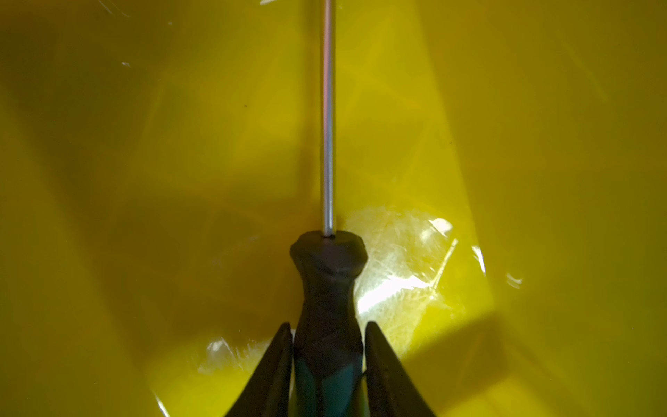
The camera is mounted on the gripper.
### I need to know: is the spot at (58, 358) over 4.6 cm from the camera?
yes

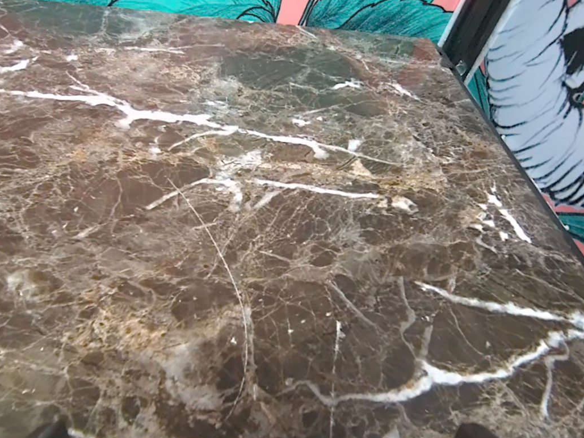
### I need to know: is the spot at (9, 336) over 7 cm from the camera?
yes

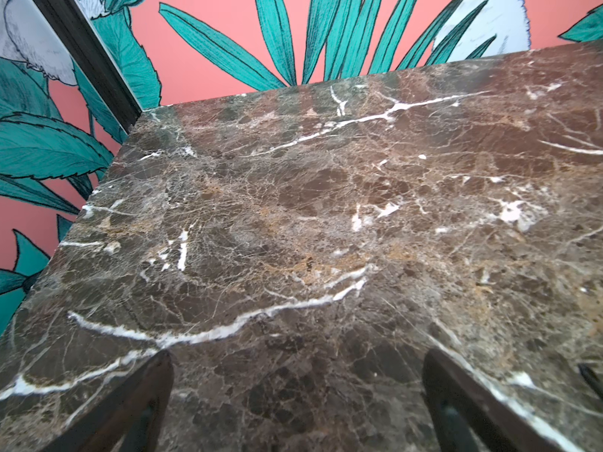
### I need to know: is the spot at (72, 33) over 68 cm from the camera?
no

